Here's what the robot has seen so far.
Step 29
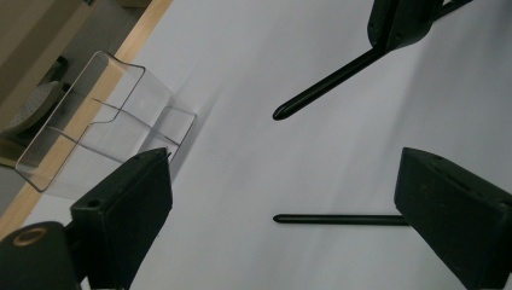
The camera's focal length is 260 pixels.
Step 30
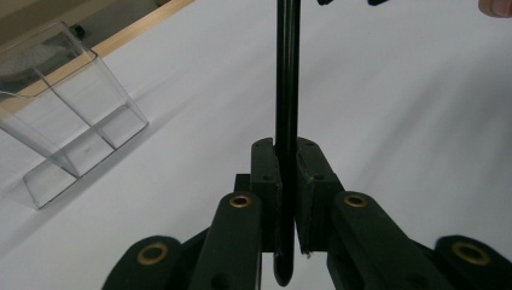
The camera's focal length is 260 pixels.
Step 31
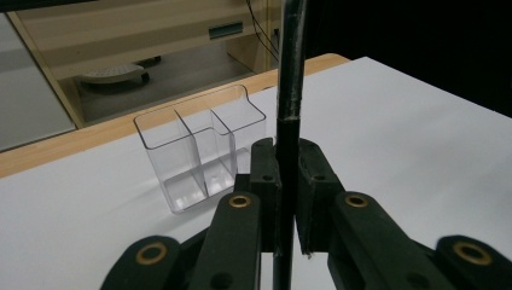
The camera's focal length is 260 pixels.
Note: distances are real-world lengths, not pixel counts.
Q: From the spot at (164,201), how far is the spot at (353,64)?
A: ~19.3in
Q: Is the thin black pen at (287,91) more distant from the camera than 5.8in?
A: no
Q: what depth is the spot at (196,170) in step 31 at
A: ~10.8in
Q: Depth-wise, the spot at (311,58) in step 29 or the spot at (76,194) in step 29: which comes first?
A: the spot at (76,194) in step 29
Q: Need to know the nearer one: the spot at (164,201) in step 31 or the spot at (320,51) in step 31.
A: the spot at (164,201) in step 31
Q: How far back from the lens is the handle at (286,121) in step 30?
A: ~3.2in
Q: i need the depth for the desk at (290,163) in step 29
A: ~9.4in
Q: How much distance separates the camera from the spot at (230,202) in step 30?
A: ~2.7in
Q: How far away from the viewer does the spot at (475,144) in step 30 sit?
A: ~7.7in
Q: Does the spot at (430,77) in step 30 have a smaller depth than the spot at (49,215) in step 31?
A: yes
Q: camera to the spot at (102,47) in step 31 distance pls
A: ~48.7in
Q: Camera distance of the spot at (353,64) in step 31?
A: ~22.9in
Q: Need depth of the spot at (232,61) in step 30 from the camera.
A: ~12.5in
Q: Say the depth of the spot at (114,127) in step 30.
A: ~9.8in
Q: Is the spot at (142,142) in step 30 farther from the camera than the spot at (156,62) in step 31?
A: no
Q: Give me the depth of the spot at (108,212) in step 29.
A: ~2.3in
